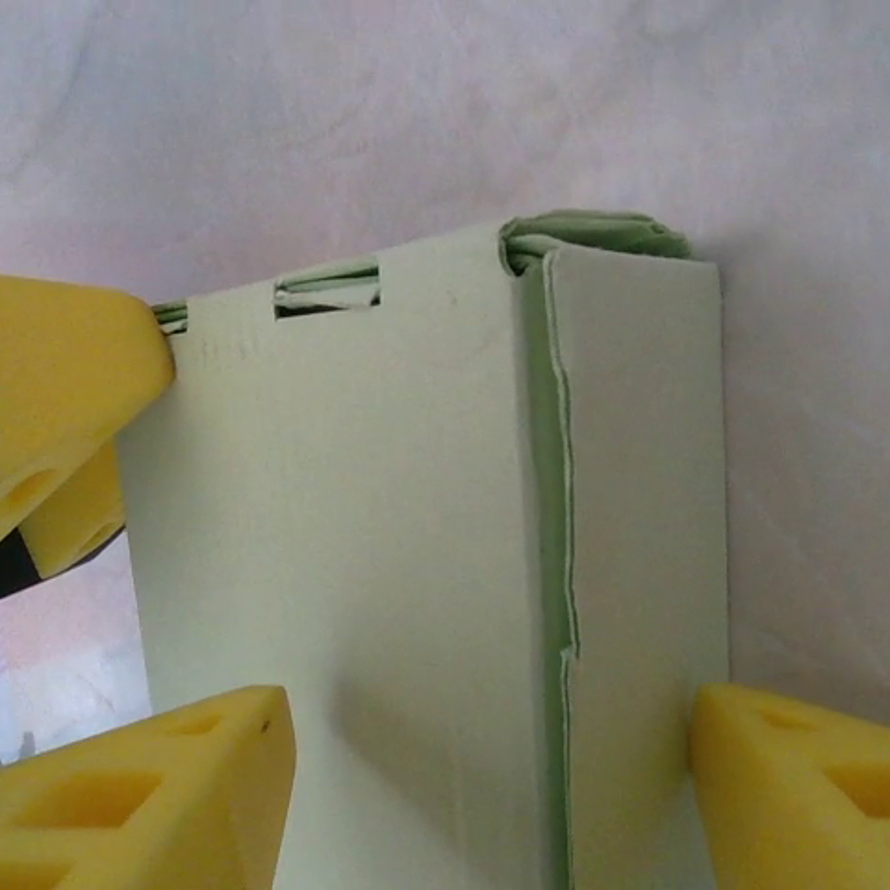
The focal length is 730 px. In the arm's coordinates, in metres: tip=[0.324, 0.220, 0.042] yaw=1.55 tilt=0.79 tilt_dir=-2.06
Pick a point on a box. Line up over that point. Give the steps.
Box: pixel (358, 559)
Where the gripper would land: (488, 722)
Offset right in the picture ≈ -0.008 m
Offset up in the picture ≈ 0.022 m
Picture right, in the arm's axes = (cos(yaw), sin(yaw)) = (cos(1.55), sin(1.55)) = (0.021, 1.000)
Picture up, in the arm's axes = (-sin(yaw), cos(yaw)) = (-1.000, 0.021)
Move = offset right × picture right + offset up × picture up = -0.008 × (0.021, 1.000) + 0.022 × (-1.000, 0.021) = (-0.022, -0.008) m
Goal = tip + move = (0.324, 0.220) + (-0.022, -0.008) = (0.302, 0.212) m
Length of the move = √((-0.022)² + (-0.008)²) = 0.023 m
Already lined up (within 0.02 m)? 0.023 ≥ 0.02, so no
